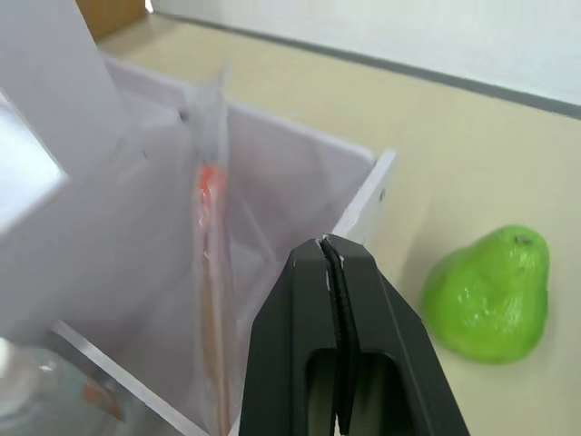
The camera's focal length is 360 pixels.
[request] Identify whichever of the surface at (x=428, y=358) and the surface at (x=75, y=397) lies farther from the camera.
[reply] the surface at (x=75, y=397)
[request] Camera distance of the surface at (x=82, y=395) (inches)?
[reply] roughly 6 inches
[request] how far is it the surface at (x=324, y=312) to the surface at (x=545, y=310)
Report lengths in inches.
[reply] roughly 8 inches
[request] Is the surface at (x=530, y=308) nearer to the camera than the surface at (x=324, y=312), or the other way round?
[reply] the surface at (x=324, y=312)
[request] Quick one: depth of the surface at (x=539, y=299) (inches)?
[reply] roughly 8 inches
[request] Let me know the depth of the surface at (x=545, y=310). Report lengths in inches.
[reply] roughly 8 inches
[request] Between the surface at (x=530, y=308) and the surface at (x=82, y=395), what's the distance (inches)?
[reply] roughly 9 inches
